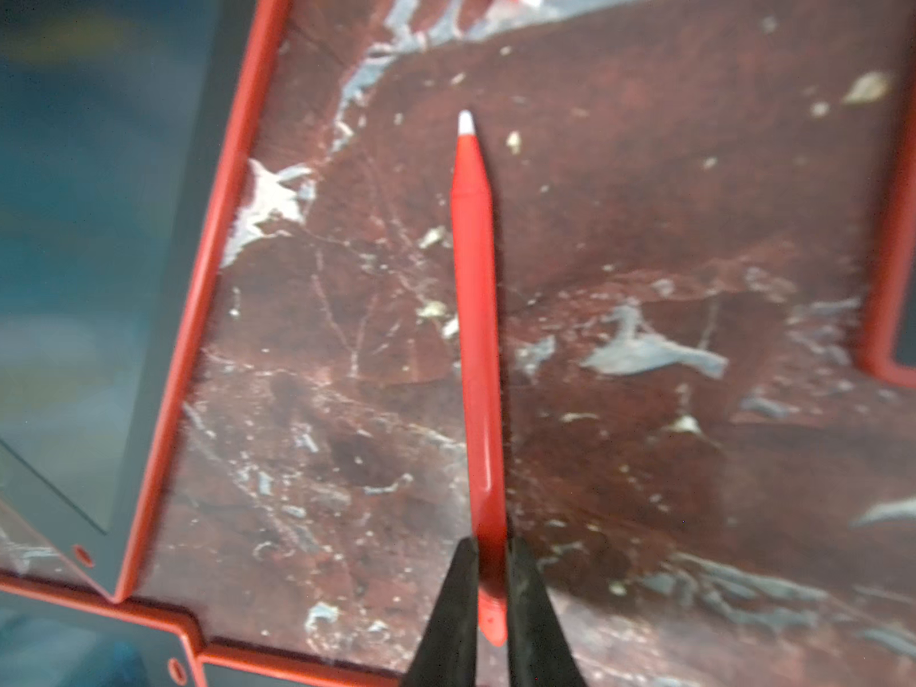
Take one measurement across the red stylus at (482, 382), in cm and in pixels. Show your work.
Actual size ≈ 12.1 cm
Opposite edges: (464, 110), (500, 645)
Size in the image = √((500 - 464)² + (645 - 110)²) = 536 px
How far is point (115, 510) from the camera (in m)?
0.134
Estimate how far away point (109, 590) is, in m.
0.146
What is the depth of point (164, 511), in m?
0.133
